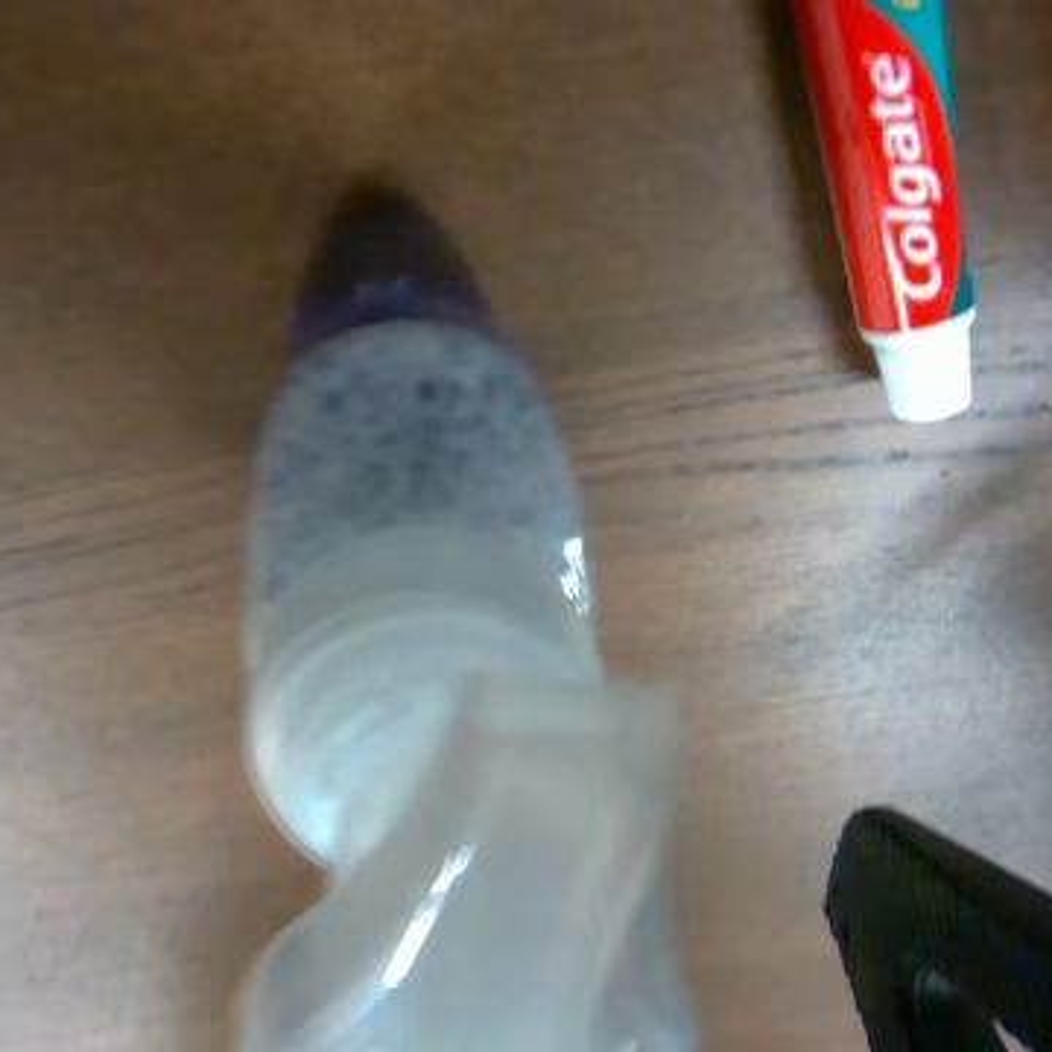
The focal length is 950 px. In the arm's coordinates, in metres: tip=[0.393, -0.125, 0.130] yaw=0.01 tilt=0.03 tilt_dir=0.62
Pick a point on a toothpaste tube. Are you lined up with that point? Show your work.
Toothpaste tube: at (875, 48)
Going straight down, the gripper lands at: (383, 418)
Gap right in the picture ~ 0.091 m
Gap up in the picture ~ 0.078 m
Picture right, in the arm's axes = (cos(yaw), sin(yaw)) = (cos(0.01), sin(0.01)) = (1.000, 0.010)
Picture up, in the arm's axes = (-sin(yaw), cos(yaw)) = (-0.010, 1.000)
Move = gap right * picture right + gap up * picture up = 0.091 * (1.000, 0.010) + 0.078 * (-0.010, 1.000) = (0.090, 0.079) m
New position = tip + move = (0.393, -0.125) + (0.090, 0.079) = (0.483, -0.046) m
Length of the move = sqrt(0.090**2 + 0.079**2) = 0.120 m
Lined up (within 0.02 m)? 0.120 >= 0.02, so no
